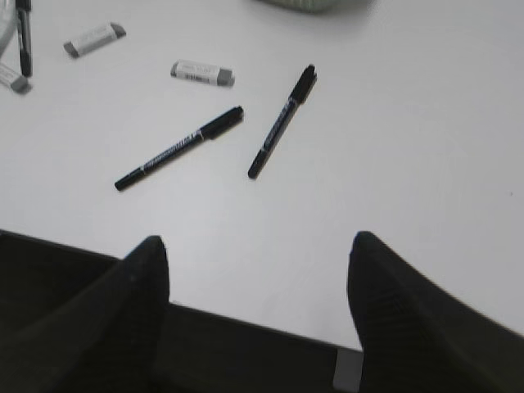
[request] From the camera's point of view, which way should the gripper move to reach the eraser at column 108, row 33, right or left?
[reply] left
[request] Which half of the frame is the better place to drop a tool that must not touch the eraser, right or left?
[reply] right
